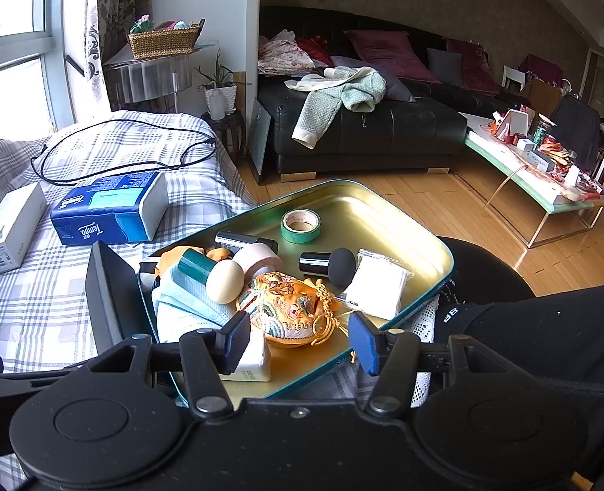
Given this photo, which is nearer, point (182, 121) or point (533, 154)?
point (182, 121)

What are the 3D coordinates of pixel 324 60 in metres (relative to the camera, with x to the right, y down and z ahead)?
(0.114, -0.935, 1.290)

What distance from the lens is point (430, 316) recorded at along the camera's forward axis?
0.271 m

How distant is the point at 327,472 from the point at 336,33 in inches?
100.61

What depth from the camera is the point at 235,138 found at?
1221 mm

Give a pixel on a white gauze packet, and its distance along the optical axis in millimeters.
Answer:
(376, 283), 270 millimeters

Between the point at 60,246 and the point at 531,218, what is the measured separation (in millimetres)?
1722

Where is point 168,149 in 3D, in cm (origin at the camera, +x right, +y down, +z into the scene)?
(-27.6, -20.0, 54.8)

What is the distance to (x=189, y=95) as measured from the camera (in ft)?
3.302

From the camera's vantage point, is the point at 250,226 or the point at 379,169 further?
the point at 379,169

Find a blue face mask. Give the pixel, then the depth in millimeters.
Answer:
(182, 302), 227 millimeters

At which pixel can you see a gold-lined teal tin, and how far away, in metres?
(396, 224), 0.350 metres

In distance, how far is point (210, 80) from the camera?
106.6 cm

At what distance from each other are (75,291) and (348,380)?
0.318 metres

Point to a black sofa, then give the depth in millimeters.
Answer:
(376, 124), 1089 millimeters

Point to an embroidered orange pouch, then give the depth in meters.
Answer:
(285, 307), 0.222 meters

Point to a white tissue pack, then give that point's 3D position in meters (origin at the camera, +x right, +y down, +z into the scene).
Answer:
(254, 366), at (-0.032, 0.081, 0.186)

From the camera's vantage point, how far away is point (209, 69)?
104.2 centimetres

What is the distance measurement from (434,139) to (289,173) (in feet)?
2.276

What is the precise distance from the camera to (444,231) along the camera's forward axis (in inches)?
41.15

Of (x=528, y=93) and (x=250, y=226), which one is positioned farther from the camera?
(x=528, y=93)

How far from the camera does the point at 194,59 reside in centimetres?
98.0

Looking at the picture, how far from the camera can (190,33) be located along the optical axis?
2.263 ft
